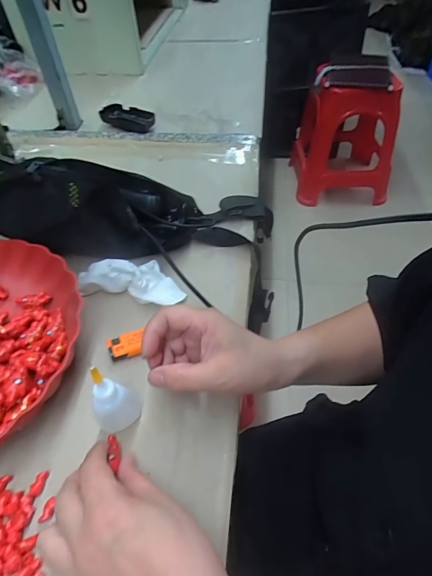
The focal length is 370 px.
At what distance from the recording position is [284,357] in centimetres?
30.8

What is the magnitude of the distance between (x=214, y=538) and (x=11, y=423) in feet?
0.575

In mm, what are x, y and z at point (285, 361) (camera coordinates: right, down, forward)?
(57, 61, 306)

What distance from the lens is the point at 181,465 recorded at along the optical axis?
301 mm

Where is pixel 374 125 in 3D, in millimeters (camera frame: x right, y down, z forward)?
(794, -817, 1859)

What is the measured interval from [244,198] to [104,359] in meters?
0.288

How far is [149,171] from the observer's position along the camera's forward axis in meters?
0.622

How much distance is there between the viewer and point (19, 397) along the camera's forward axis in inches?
11.60

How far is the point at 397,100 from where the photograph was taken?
1.488 m

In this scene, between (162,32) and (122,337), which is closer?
(122,337)

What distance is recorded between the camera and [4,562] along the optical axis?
0.251m

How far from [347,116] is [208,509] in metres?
1.607

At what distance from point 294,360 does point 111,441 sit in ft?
0.542

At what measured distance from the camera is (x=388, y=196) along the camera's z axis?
1.726 m

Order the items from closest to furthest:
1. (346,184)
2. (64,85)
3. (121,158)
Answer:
(121,158) < (64,85) < (346,184)

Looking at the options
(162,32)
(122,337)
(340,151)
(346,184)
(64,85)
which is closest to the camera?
(122,337)

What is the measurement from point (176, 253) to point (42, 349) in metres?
0.182

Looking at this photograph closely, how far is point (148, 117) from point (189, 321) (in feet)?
1.828

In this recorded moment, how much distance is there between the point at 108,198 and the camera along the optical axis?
15.42 inches

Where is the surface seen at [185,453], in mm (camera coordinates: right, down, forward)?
(-26, 137, 307)

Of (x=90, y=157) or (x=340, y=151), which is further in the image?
(x=340, y=151)

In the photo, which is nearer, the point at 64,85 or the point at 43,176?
the point at 43,176

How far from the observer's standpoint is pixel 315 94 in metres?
1.500
